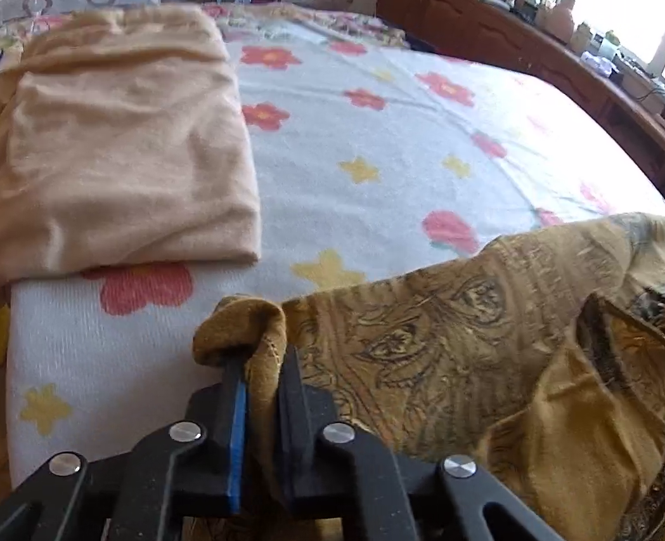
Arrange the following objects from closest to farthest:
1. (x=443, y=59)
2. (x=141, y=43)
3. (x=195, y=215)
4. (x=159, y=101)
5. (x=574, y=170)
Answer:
(x=195, y=215), (x=159, y=101), (x=141, y=43), (x=574, y=170), (x=443, y=59)

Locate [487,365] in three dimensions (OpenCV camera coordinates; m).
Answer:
(0.061, 0.036, 0.143)

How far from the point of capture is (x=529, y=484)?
113mm

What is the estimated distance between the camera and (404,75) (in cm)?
32.9

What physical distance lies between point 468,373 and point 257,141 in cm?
16.2

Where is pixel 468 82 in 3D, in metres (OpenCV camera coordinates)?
(0.151, -0.193, 0.363)

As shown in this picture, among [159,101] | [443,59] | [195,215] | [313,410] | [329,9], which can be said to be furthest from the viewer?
[329,9]

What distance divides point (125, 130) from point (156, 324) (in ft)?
0.320

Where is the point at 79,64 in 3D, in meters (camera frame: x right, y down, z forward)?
(-0.151, -0.130, 0.181)

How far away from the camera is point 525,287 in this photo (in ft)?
0.562

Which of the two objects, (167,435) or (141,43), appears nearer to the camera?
(167,435)

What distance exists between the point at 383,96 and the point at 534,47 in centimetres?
141.4

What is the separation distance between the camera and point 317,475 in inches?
2.78

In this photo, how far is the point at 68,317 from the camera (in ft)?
0.392

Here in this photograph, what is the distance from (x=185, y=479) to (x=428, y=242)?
6.31 inches

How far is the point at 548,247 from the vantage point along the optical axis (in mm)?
195

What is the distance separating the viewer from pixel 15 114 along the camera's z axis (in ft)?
0.489

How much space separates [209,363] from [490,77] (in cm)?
45.0

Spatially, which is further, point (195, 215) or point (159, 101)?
point (159, 101)

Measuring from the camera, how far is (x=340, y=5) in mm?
1778

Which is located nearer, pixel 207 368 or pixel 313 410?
pixel 313 410

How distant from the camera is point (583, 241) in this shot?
0.660 ft

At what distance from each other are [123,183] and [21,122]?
0.087 m
